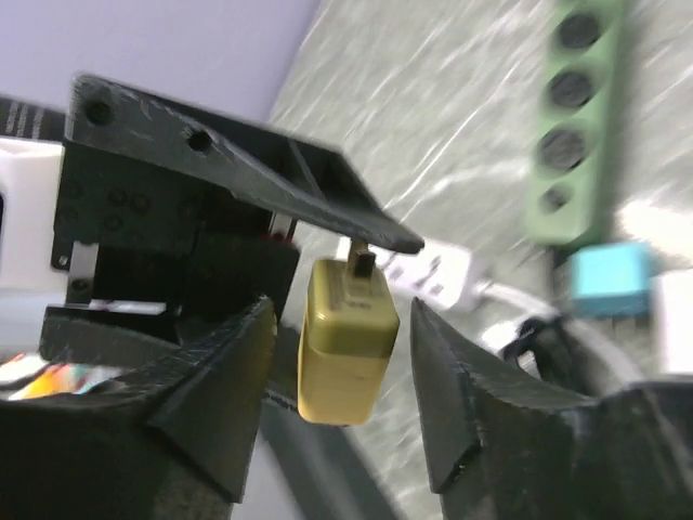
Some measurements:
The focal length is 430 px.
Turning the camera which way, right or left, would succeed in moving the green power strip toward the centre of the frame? right
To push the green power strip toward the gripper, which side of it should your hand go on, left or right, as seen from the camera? right
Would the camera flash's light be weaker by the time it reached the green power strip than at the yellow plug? yes
